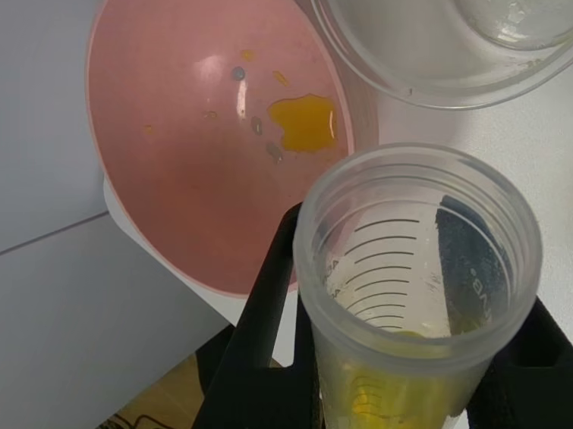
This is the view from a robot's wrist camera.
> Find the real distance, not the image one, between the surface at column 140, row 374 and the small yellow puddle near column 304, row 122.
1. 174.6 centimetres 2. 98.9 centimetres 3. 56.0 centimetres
3.
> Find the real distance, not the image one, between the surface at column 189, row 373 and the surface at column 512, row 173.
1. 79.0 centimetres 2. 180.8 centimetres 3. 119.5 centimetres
2.
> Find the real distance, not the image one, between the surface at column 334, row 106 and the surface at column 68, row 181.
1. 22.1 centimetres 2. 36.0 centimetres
1.
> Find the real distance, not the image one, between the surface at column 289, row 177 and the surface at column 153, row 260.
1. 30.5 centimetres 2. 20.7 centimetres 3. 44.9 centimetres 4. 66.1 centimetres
1.
